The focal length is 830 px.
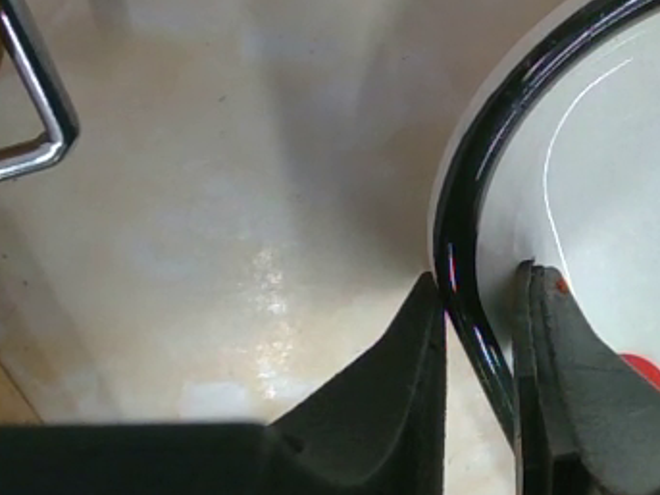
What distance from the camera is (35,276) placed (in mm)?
136

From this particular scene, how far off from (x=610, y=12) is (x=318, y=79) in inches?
1.78

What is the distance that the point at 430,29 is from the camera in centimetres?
12.0

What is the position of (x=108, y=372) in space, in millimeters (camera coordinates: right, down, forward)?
(-37, 21, 154)

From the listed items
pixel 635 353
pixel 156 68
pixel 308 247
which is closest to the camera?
pixel 156 68

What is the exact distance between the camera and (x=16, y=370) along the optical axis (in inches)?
5.85

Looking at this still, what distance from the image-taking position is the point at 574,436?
82 mm

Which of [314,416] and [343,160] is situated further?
[343,160]

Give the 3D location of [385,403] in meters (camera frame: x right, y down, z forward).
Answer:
(0.006, 0.017, 0.092)

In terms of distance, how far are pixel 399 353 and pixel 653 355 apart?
10.2 cm

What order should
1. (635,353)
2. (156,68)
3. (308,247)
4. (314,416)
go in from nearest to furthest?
(314,416), (156,68), (308,247), (635,353)

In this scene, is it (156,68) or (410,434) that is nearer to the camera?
(410,434)

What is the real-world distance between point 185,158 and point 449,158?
41 millimetres

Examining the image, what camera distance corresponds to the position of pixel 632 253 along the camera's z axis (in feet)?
0.52

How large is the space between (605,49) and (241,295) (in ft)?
0.24

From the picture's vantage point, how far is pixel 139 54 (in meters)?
0.12

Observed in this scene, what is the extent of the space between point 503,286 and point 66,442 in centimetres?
12.3

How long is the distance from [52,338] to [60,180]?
32 mm

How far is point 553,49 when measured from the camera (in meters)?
0.12

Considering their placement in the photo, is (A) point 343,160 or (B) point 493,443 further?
(B) point 493,443

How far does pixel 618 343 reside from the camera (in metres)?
0.18

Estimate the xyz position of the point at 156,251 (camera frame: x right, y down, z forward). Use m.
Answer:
(-0.026, 0.000, 0.138)

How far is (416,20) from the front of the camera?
119 millimetres
